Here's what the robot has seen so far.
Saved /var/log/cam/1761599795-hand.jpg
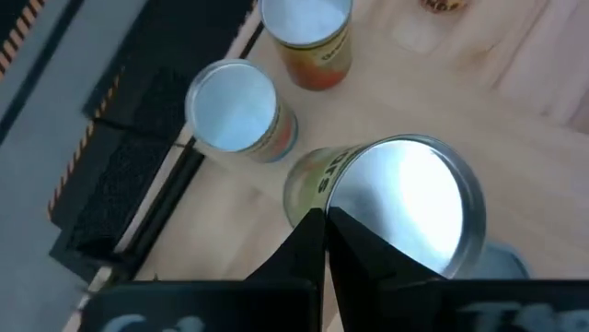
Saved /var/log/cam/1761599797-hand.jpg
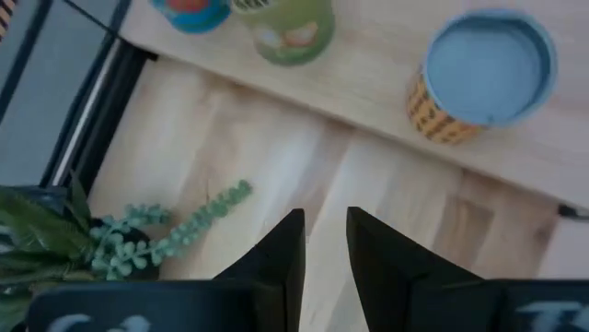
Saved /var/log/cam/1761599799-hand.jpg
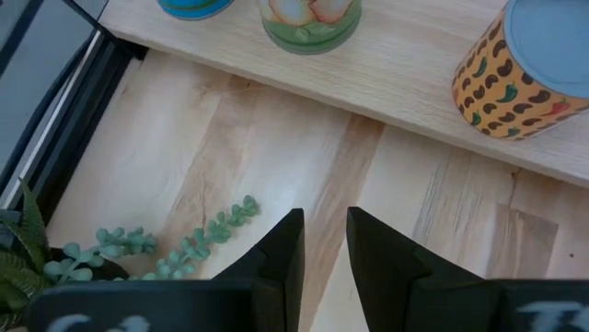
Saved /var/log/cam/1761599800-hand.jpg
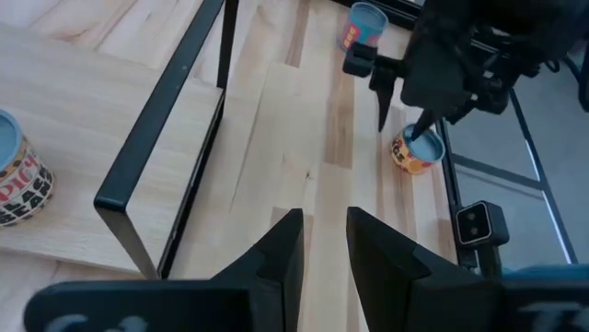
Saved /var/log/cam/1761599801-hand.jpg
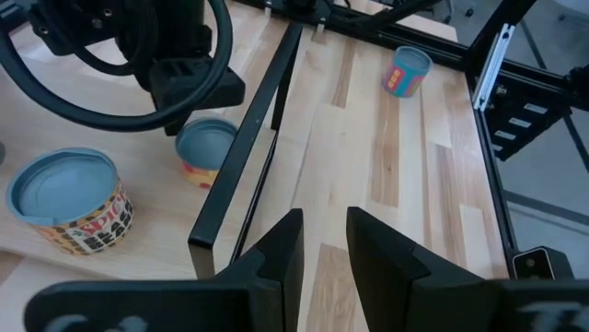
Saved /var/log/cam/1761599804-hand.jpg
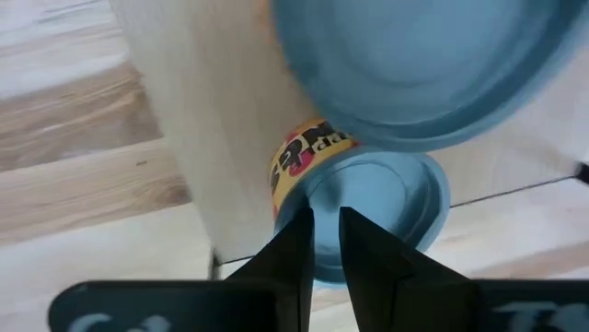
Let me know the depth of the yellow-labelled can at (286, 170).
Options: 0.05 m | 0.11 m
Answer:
0.11 m
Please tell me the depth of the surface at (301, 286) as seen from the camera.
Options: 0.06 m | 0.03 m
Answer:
0.06 m
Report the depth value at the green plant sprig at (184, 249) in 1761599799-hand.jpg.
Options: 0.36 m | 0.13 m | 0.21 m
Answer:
0.21 m
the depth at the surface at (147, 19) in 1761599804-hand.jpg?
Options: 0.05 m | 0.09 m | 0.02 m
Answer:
0.09 m
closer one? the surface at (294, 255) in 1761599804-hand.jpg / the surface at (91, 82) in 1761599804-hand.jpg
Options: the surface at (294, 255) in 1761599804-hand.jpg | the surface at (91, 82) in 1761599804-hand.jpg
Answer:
the surface at (294, 255) in 1761599804-hand.jpg
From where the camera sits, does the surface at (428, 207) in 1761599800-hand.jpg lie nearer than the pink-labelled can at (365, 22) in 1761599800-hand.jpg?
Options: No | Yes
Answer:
Yes
